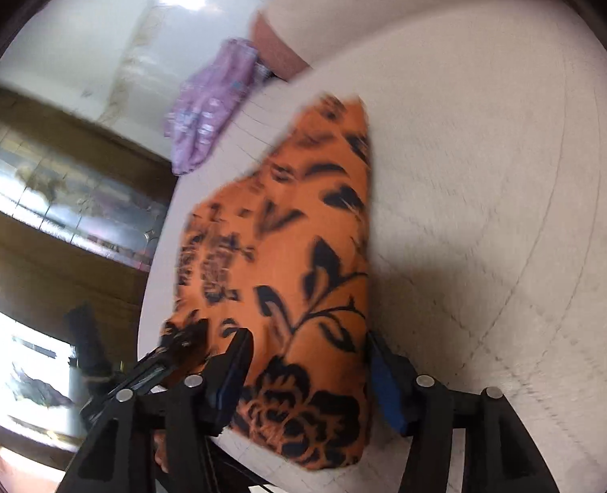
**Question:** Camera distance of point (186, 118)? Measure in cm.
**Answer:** 67.2 centimetres

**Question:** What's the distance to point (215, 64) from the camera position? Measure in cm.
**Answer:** 62.8 centimetres

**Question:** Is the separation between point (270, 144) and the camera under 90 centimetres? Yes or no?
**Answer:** yes

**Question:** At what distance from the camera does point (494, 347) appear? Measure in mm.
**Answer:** 111 millimetres

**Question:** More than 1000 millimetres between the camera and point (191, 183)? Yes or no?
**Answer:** no

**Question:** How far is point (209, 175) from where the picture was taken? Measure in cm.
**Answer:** 61.2 centimetres

